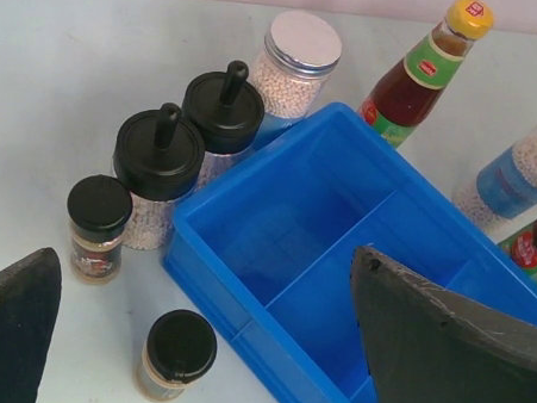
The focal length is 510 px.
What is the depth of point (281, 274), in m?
0.441
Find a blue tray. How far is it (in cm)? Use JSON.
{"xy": [324, 194], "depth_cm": 49.0}
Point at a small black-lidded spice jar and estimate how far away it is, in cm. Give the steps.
Position in the image: (100, 206)
Opposite edges: (70, 229), (123, 229)
Span in pixels = 123 − 70 = 53 px
Actual span ≈ 3.3 cm
Depth = focal length × actual span ÷ span in pixels = 510 × 3.3 ÷ 53 = 31.8 cm
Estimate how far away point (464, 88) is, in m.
0.625
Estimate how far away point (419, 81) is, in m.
0.415
